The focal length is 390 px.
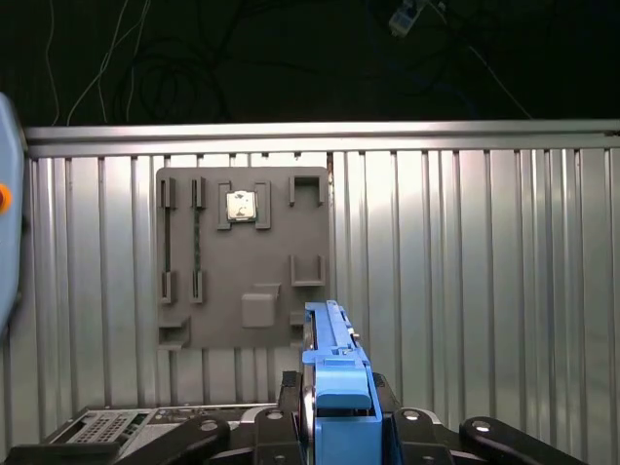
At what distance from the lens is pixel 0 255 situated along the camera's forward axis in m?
0.42

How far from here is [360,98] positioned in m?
1.32

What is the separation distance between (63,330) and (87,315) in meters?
0.03

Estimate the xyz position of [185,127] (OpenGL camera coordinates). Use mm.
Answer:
(-151, 128, -469)

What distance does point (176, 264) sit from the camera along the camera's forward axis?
457mm

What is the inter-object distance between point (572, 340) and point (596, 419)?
0.10m

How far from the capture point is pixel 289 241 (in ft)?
1.52

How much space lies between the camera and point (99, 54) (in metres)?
1.29

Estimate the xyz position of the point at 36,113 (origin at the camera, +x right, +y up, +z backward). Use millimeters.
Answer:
(-919, 400, -1289)

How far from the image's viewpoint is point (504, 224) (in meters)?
0.48

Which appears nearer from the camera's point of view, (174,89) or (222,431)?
(222,431)

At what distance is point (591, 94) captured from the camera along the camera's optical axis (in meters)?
1.35

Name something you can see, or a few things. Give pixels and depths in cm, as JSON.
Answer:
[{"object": "grey holder plate", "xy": [234, 266], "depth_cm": 46.1}, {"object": "ribbed metal table", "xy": [467, 291], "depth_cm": 47.9}, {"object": "small chip", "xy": [241, 205], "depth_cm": 45.1}]

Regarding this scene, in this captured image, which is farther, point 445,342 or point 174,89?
point 174,89

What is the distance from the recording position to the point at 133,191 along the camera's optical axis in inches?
18.37

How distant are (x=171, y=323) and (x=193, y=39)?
1177mm

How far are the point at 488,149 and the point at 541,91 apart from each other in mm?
1110

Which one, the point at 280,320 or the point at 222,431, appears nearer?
the point at 222,431
